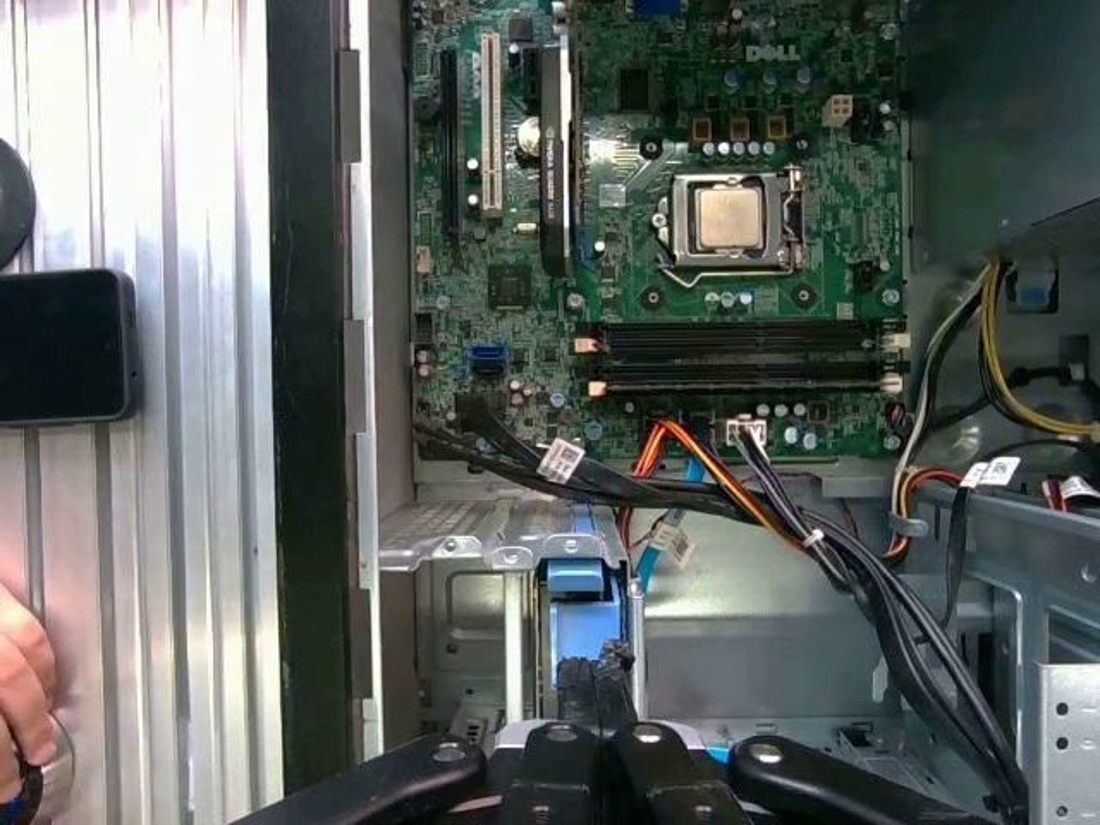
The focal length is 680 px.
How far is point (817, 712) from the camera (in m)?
0.358
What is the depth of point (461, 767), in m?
0.105
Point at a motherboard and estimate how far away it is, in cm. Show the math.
Position in the image: (659, 231)
Opposite edges: (415, 230), (903, 230)
Apparent size = 903 - 415 = 488 px
True size ≈ 24.3 cm
Distance = focal length · true size / apparent size = 680 · 24.3 / 488 = 33.9 cm
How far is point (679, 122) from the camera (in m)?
0.336
